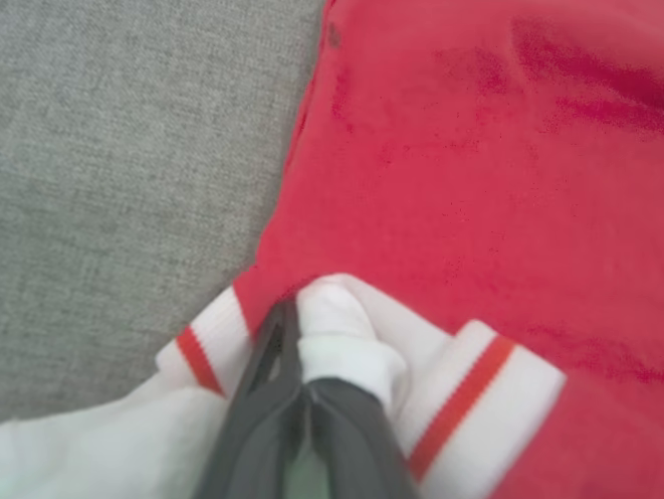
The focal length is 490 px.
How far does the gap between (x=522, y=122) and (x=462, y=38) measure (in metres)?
0.030

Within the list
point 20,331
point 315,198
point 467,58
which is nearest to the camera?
point 20,331

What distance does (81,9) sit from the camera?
113mm

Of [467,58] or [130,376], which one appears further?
[467,58]

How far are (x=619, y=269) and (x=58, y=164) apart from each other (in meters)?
0.145

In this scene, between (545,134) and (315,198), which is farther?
(545,134)

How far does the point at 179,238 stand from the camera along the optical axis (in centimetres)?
10.0

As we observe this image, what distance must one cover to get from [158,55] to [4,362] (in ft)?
0.245

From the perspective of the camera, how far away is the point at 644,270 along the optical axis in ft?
0.481

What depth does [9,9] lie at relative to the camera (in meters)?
0.107

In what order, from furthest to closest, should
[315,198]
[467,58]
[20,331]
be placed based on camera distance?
[467,58], [315,198], [20,331]

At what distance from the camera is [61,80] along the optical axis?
4.10 inches

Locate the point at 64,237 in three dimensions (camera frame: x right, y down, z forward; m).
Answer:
(-0.052, -0.002, 0.093)

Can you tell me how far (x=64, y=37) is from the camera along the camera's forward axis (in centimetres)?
10.8

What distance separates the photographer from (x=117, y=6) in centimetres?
11.6

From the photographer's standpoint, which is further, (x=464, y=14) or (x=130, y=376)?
(x=464, y=14)

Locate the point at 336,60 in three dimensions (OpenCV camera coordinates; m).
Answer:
(0.001, -0.050, 0.129)

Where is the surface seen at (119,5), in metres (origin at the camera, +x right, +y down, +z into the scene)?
(-0.053, -0.060, 0.117)

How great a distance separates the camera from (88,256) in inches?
3.67

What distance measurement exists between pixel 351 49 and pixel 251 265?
0.228 ft

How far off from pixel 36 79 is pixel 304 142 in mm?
60

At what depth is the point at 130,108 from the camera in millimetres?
107
